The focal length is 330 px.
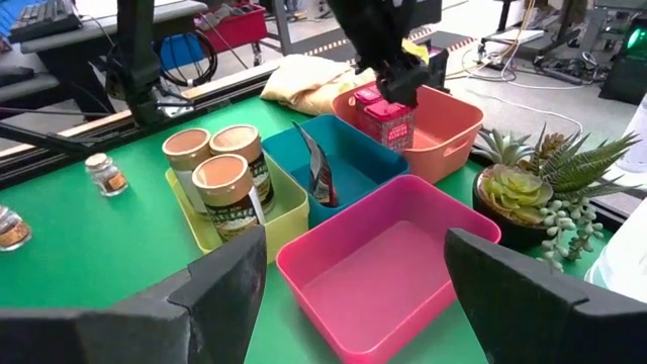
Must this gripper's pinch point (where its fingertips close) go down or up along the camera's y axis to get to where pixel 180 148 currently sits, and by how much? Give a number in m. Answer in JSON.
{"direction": "up", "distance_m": 0.060}

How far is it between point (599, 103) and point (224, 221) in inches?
112.63

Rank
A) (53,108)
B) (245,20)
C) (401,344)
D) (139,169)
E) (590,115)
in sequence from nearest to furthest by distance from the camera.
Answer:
(401,344)
(139,169)
(53,108)
(590,115)
(245,20)

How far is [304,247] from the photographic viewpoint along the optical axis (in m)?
0.33

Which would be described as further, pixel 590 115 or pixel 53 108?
pixel 590 115

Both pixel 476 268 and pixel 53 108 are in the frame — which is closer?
pixel 476 268

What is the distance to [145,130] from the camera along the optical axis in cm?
66.1

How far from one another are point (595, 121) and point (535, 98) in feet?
1.42

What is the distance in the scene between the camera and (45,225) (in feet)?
1.57

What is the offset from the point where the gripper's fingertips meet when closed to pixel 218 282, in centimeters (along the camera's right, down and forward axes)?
(-3.3, 0.3, -4.0)

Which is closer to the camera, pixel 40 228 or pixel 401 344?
pixel 401 344

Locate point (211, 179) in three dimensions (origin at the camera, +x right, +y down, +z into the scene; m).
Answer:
(-0.118, -0.003, 0.338)

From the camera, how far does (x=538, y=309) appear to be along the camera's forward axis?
67 mm

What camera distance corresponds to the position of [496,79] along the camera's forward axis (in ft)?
8.95

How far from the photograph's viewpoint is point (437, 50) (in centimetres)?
221.7

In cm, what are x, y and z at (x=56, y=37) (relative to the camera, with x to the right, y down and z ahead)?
(-67.4, -36.0, 81.4)

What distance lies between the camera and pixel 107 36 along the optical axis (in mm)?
844

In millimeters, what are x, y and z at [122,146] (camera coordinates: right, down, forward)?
(-400, -72, 642)

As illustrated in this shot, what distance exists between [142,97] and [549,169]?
0.68 m

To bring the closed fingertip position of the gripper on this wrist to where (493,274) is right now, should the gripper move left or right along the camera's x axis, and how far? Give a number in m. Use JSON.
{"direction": "right", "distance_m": 0.030}

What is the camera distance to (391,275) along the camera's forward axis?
1.155 feet

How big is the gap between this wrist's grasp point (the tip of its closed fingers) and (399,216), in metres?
0.30

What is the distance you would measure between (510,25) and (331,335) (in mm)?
3965

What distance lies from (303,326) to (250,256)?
26.3 centimetres

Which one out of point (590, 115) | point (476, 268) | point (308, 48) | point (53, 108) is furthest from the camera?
point (308, 48)

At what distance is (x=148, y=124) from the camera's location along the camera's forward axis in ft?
2.20

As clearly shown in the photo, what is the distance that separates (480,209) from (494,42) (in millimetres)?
3440
